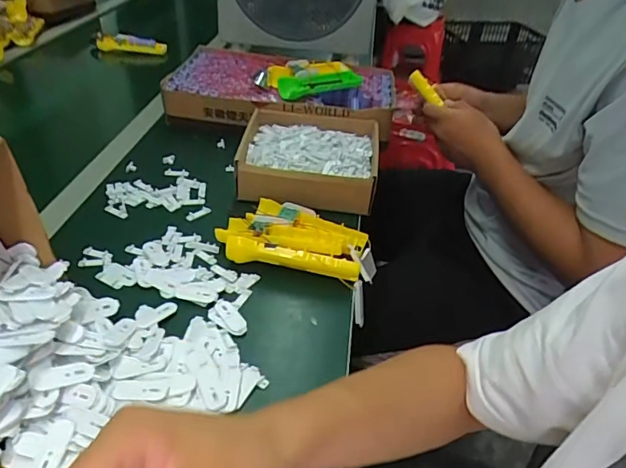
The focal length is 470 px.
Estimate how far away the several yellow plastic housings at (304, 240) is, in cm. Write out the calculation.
Edge pixels: (214, 230), (372, 256)
True size ≈ 21.2 cm
Size in pixels = √((372 − 214)² + (256 − 230)²) = 160 px
Distance from the camera = focal length × true size ÷ size in pixels = 470 × 21.2 ÷ 160 = 62.3 cm
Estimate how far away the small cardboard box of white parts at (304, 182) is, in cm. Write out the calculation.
Edge pixels: (235, 153), (377, 171)
True size ≈ 22.9 cm
Size in pixels = √((377 − 235)² + (171 − 153)²) = 143 px
Distance from the camera = focal length × true size ÷ size in pixels = 470 × 22.9 ÷ 143 = 75.3 cm
